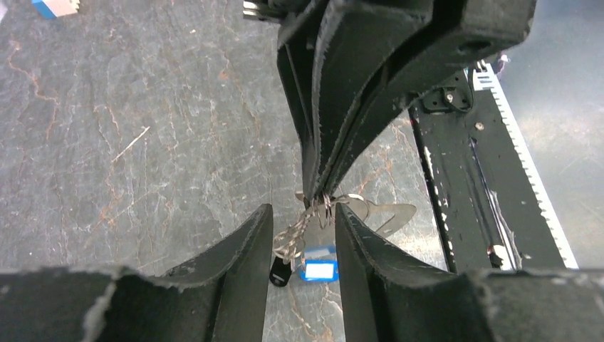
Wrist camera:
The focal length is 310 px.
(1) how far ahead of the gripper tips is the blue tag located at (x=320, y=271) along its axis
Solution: 4.1 cm
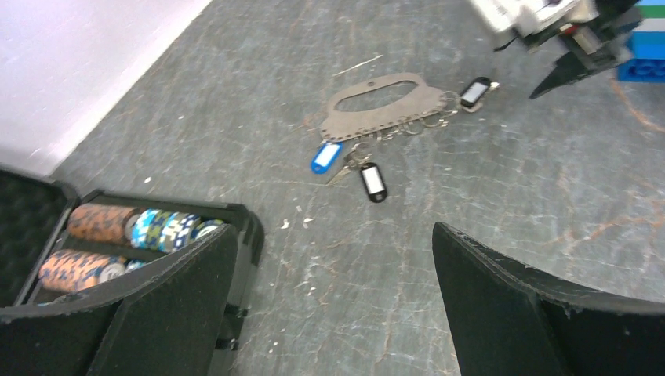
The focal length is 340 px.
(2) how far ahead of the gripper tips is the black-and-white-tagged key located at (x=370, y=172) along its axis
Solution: 16.8 cm
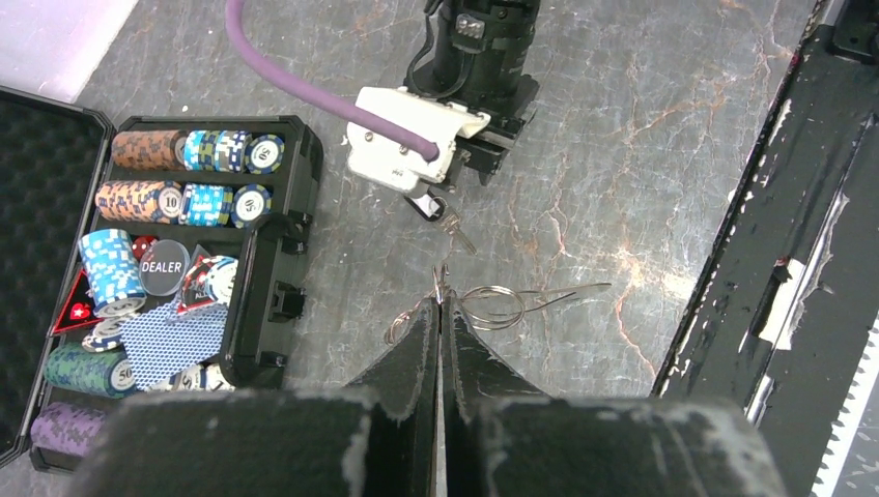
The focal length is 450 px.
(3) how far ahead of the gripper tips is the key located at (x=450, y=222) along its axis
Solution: 20.2 cm
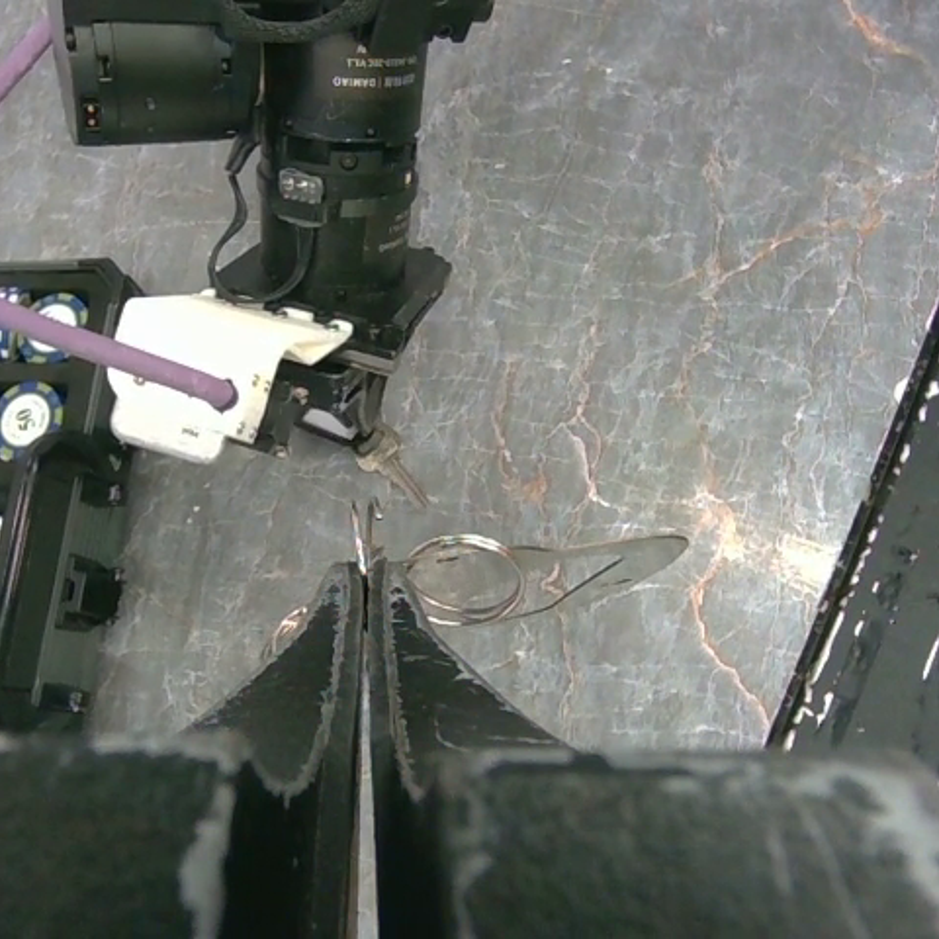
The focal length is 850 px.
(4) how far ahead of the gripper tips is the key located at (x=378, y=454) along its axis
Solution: 19.8 cm
